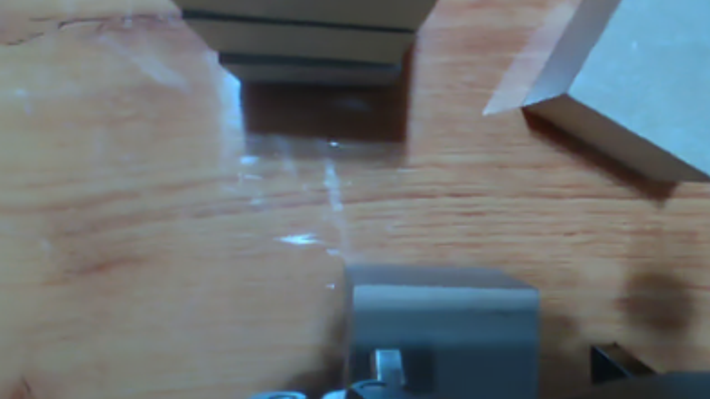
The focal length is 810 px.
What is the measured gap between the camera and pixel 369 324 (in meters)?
0.256

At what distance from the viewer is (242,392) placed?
320 millimetres

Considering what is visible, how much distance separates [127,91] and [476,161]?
0.138 metres

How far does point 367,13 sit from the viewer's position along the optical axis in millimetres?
176

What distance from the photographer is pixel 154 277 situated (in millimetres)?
317

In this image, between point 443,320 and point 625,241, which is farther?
point 625,241

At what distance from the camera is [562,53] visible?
29.5cm

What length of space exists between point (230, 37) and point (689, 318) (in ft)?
0.712

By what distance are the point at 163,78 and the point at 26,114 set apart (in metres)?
0.053

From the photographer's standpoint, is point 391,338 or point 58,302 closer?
point 391,338

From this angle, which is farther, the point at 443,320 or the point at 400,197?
the point at 400,197

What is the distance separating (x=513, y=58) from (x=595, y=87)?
0.211ft

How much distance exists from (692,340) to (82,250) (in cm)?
24.2

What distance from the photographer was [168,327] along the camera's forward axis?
0.318 meters

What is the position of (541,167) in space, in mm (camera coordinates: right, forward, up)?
(73, 320, 13)

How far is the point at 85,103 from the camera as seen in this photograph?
0.313 m

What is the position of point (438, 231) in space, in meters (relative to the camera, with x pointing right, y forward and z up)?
(0.033, 0.320, -0.013)

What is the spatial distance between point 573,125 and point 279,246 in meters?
0.120

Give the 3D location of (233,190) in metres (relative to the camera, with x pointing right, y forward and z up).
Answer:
(-0.047, 0.316, 0.004)

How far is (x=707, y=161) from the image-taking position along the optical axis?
10.26 inches

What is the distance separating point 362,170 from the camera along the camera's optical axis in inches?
12.51
